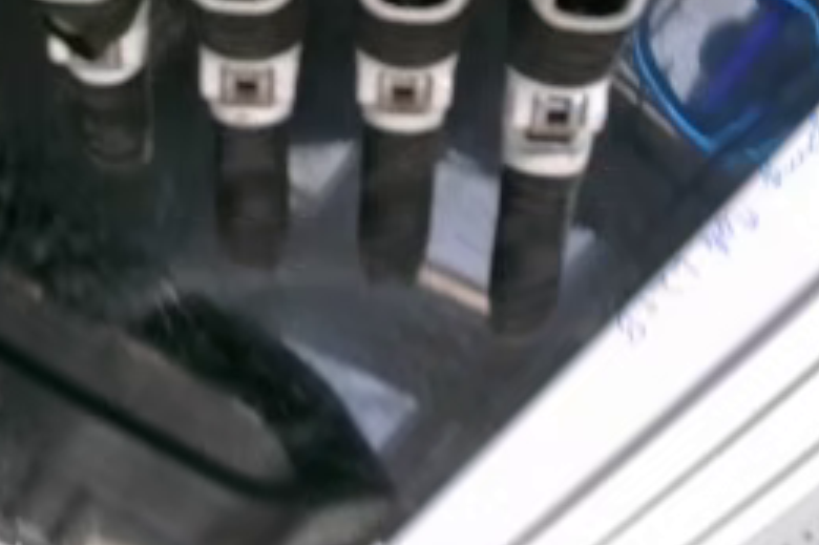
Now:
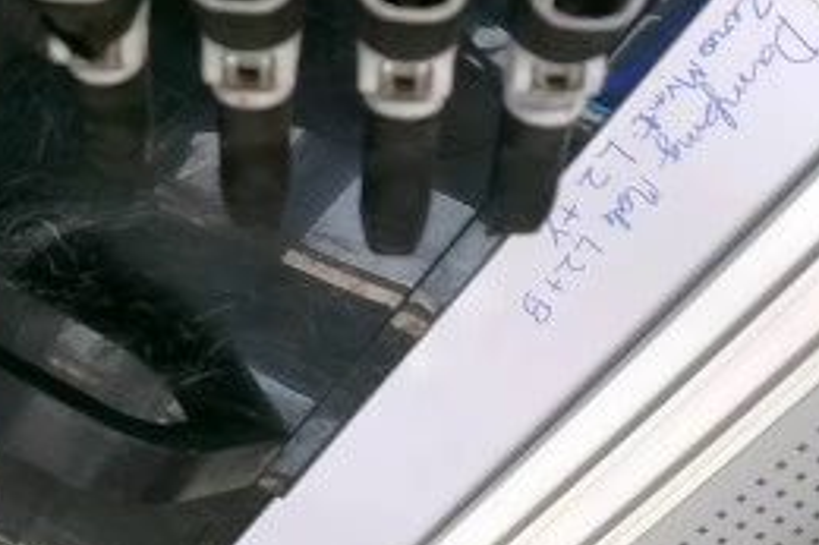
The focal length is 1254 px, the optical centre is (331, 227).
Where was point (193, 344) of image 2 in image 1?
[305, 404]
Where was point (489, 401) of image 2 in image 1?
[581, 415]
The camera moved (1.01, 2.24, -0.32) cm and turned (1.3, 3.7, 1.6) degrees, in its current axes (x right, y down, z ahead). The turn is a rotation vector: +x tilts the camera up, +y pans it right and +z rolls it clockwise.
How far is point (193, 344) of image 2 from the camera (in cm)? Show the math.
In image 1: (305, 404)
Lens distortion: small
With the camera's turn undone = (305, 404) rotated by (-1.3, -3.7, -1.6) degrees = (229, 436)
Disparity in y = 436 − 344 = 92 px
Pixels from centre = 436 − 227 = 209 px
Depth = (focal length × move down − pixels from centre × move ahead) ÷ disparity = (1254 × 2.24 − 209 × (-0.32)) ÷ 92 = (2808.96 − (-66.88)) ÷ 92 = 2875.84 ÷ 92 = 31.3 cm
